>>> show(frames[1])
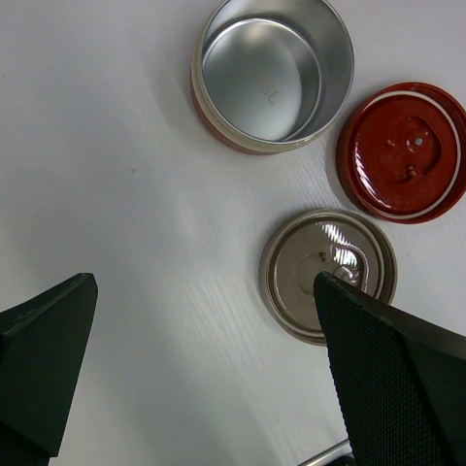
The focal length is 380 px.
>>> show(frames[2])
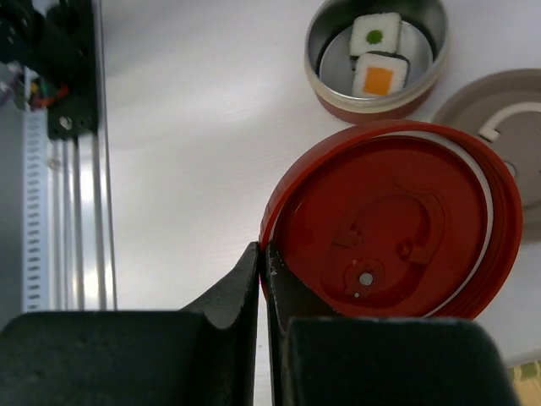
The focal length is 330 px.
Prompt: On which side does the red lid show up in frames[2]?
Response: right

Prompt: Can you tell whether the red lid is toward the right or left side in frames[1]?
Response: right

